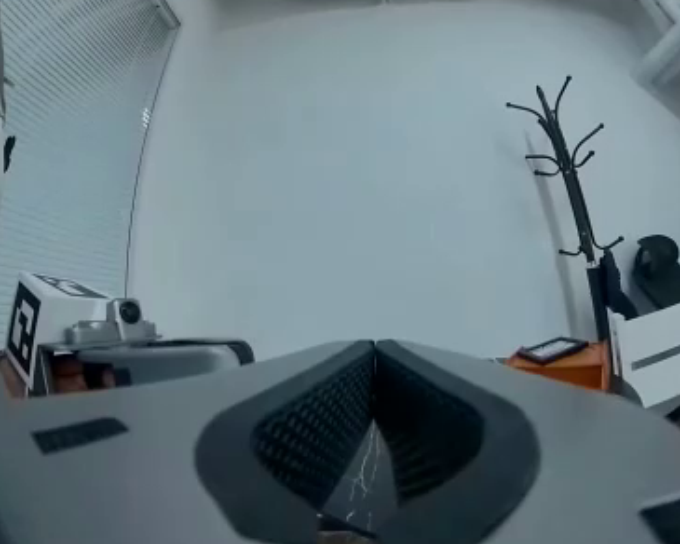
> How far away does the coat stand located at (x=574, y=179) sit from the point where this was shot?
31.8 in
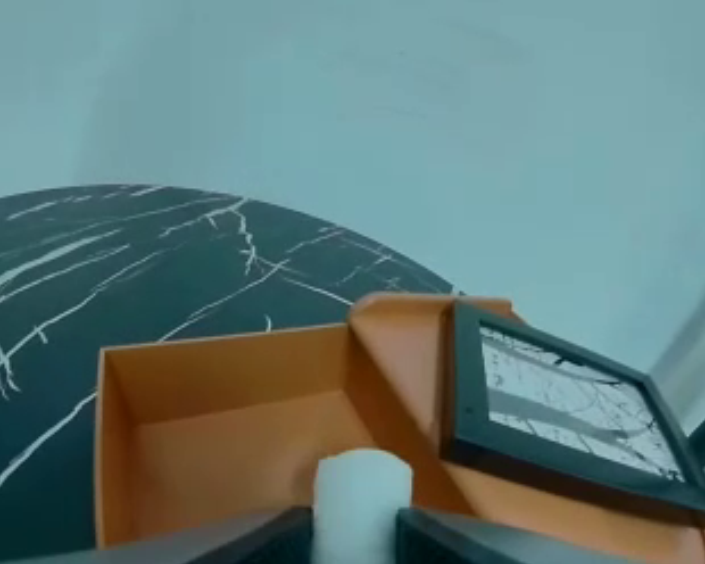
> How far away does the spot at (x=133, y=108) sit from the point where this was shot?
24.6 in
